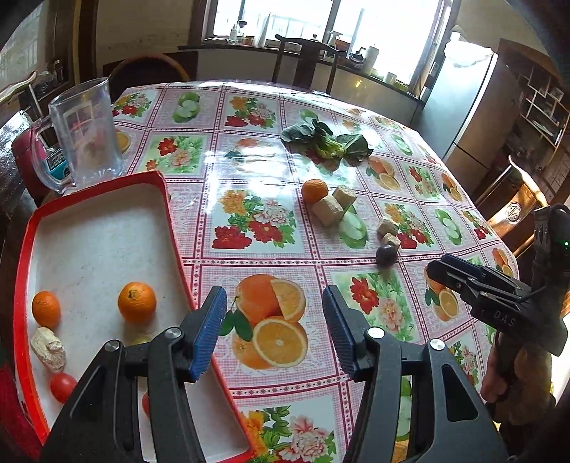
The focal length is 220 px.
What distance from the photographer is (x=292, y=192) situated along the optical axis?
295mm

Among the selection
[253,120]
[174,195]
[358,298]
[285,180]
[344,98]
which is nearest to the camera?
[358,298]

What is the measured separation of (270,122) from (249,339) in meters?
0.368

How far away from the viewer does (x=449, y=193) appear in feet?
1.347

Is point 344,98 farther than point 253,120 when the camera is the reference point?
Yes

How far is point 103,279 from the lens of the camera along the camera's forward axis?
0.550 feet

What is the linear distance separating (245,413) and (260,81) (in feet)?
5.305

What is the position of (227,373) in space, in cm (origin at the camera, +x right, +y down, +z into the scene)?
(-3.7, 11.3, 14.9)

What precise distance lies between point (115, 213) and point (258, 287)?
0.630 feet

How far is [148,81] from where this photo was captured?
111.2cm

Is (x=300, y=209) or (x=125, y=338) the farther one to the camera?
(x=300, y=209)

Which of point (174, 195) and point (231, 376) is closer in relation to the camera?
point (231, 376)

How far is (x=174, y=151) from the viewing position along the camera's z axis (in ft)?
1.002

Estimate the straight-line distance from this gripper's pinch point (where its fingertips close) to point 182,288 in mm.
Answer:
99

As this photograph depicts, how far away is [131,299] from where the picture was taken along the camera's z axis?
0.141 m

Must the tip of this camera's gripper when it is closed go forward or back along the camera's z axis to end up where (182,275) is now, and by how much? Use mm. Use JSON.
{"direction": "forward", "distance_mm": 38}

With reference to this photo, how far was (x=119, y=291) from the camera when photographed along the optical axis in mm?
166

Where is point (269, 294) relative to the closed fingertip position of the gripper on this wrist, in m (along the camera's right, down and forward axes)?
(-0.004, 0.022, 0.071)

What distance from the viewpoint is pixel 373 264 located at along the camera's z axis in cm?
24.7

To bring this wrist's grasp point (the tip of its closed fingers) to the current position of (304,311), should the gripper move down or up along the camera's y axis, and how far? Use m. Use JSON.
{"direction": "down", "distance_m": 0.038}

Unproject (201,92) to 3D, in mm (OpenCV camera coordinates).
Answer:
(-146, -287, 361)

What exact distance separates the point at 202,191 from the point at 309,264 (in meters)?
0.160

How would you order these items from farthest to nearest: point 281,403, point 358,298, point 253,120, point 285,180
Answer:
1. point 253,120
2. point 285,180
3. point 358,298
4. point 281,403

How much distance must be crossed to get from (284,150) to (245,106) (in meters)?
0.134

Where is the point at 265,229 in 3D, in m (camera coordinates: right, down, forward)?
(-0.009, -0.004, 0.248)

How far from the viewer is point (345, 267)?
23.6 cm

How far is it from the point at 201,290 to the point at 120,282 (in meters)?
0.084
